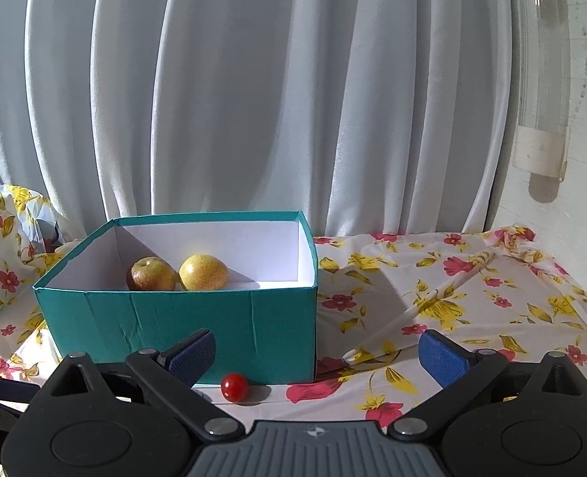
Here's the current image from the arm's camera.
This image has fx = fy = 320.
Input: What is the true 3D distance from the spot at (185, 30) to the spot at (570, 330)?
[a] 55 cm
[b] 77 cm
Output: [b] 77 cm
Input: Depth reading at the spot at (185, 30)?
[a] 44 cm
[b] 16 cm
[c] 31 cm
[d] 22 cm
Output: [a] 44 cm
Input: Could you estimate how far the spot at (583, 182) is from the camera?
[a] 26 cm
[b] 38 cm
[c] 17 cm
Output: [b] 38 cm
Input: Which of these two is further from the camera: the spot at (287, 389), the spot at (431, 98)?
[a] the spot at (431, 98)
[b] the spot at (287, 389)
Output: [a] the spot at (431, 98)
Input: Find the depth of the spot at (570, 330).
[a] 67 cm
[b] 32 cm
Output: [b] 32 cm
